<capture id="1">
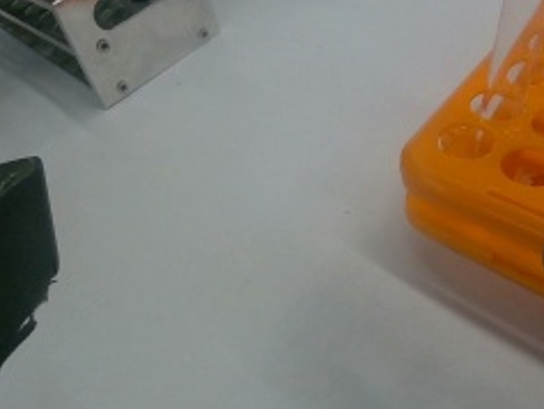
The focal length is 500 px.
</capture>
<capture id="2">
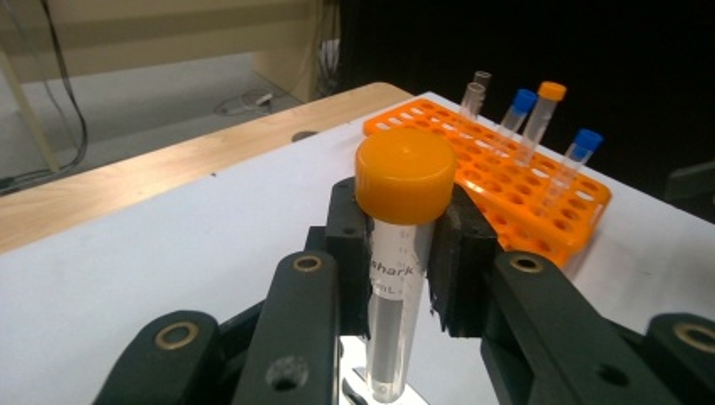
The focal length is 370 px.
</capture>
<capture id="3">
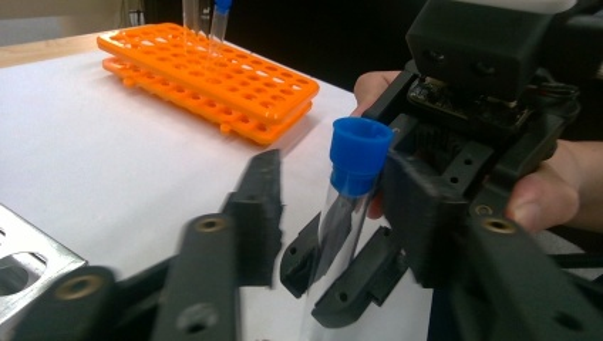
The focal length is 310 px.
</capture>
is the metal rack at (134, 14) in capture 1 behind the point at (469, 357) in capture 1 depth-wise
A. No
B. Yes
B
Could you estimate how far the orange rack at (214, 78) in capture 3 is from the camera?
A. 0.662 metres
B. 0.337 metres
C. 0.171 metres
B
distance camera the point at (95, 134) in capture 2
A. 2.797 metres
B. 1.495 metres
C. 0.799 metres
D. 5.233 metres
B
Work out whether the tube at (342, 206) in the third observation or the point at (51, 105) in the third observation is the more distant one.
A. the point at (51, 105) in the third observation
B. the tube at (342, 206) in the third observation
A
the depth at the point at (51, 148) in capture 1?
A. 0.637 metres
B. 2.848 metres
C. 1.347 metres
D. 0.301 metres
D
